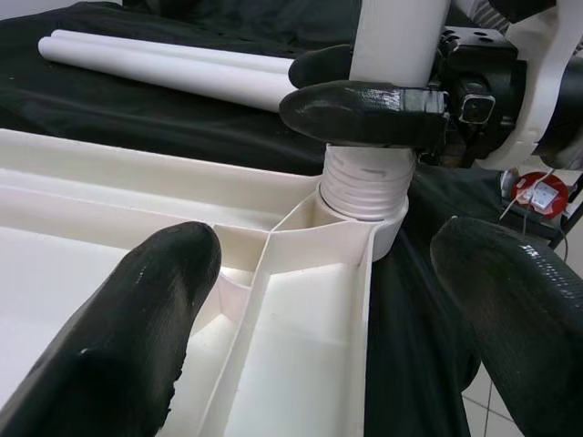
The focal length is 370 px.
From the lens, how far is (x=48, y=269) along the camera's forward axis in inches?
8.53

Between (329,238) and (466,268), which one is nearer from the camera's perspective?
(466,268)

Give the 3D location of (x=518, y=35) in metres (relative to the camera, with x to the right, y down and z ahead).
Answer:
(0.091, -0.073, 0.150)

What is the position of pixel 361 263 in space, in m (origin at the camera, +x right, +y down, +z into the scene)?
(0.039, 0.029, 0.222)

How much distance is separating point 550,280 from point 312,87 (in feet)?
0.394

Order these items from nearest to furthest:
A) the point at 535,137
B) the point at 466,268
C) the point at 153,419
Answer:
the point at 153,419 → the point at 466,268 → the point at 535,137

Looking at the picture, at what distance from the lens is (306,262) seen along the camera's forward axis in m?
0.221

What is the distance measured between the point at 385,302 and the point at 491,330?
16.0 centimetres

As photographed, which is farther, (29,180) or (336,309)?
(29,180)

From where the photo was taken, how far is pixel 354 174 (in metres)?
0.207

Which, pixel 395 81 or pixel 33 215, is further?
pixel 33 215

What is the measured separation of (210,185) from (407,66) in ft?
0.496

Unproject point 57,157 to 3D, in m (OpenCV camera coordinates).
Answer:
(-0.174, -0.043, 0.270)

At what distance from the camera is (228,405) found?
16.1cm

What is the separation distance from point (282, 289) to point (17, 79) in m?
0.440

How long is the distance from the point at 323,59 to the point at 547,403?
0.631 ft

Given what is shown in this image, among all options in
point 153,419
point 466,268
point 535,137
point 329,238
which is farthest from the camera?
point 329,238

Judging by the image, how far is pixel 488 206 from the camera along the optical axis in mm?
319

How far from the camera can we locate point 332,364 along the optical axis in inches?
7.05

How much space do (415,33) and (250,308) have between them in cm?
14.9

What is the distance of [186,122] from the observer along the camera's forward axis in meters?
0.352

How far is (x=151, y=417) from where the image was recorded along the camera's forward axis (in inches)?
2.54

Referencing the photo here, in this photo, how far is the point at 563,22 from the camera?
0.442 ft
